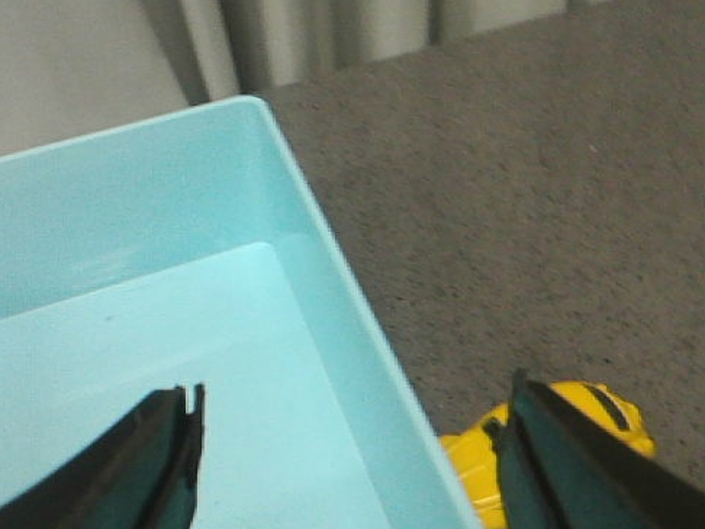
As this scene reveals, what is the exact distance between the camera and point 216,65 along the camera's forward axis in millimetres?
562

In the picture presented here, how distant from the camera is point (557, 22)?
628 millimetres

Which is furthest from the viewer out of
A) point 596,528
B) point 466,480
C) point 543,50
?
point 543,50

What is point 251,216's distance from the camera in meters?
0.432

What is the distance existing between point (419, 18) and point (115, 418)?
1.375 ft

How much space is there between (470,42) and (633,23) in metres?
0.138

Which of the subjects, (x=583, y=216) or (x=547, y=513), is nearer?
(x=547, y=513)

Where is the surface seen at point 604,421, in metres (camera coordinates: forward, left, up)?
(0.298, -0.104, -0.065)

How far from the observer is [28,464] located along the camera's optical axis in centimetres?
34.7

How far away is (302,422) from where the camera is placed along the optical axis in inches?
13.80

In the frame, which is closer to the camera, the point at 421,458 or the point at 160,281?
the point at 421,458

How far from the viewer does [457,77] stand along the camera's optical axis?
1.893 feet

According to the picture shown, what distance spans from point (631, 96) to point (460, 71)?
0.133 m

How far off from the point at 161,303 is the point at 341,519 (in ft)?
0.569

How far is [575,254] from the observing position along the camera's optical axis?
0.420 m

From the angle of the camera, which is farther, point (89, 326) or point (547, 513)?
point (89, 326)

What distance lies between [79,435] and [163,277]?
11.1cm

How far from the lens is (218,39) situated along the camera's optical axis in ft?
1.805

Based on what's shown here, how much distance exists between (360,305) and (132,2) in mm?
349

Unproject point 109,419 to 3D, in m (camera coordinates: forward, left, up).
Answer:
(0.362, 0.124, -0.079)

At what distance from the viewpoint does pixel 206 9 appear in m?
0.531

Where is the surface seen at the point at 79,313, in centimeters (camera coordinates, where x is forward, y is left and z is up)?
(41.6, 16.0, -2.9)

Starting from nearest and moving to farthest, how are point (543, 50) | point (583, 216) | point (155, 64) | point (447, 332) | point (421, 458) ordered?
point (421, 458), point (447, 332), point (583, 216), point (155, 64), point (543, 50)
